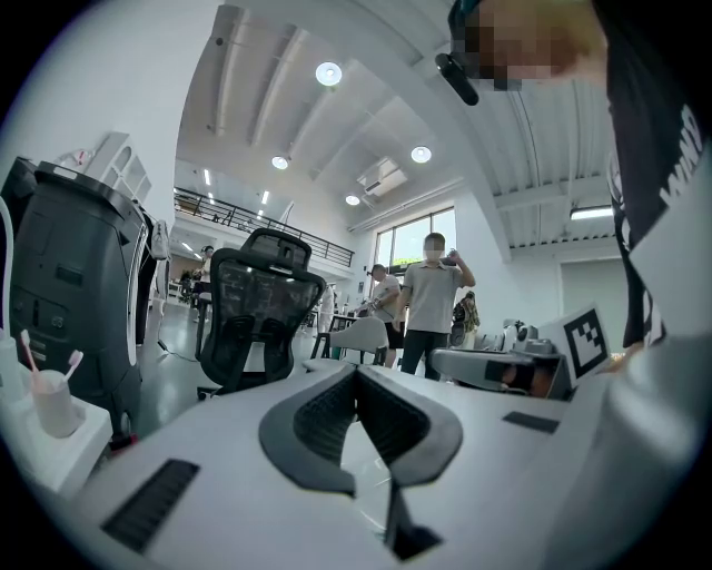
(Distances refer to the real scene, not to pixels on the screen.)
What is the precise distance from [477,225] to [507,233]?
130.9cm

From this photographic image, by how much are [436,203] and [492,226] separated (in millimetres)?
2932

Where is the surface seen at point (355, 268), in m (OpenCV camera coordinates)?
(0.025, -0.625, 6.927)

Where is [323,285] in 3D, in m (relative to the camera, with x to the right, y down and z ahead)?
(-0.158, 0.009, 0.827)

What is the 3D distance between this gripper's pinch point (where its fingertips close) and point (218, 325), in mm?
800

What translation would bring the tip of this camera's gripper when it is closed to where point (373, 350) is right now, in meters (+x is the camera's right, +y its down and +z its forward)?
(0.121, 0.411, 1.012)

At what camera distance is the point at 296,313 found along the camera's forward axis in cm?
80.8

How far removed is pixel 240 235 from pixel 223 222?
2.838ft

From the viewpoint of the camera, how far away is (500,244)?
244.3 centimetres

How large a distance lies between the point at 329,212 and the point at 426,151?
4.051m

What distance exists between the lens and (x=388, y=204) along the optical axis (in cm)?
552.7

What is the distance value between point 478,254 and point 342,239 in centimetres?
498.1

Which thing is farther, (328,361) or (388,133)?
(388,133)

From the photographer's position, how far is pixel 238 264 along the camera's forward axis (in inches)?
22.43

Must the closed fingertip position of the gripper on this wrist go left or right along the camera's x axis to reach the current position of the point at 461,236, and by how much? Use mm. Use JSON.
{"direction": "right", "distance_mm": 2763}

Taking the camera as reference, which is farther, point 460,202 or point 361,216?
point 361,216

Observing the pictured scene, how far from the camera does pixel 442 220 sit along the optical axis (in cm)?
463.9

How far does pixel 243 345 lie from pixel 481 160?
2586mm

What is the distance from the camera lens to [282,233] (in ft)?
2.126

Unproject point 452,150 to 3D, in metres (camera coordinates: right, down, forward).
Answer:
(0.879, -1.203, 1.151)

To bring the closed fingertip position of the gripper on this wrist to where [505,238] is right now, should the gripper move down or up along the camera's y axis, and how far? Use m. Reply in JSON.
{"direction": "up", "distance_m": 0.865}

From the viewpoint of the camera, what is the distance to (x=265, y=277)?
2.124 feet

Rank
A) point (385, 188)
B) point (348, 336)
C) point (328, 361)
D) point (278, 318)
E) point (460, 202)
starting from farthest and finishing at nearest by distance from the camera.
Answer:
point (385, 188) → point (460, 202) → point (348, 336) → point (328, 361) → point (278, 318)

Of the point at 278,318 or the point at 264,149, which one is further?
the point at 264,149

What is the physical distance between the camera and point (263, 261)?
1.976 feet

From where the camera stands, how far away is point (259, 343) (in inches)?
26.73

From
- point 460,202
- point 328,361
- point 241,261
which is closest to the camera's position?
point 241,261
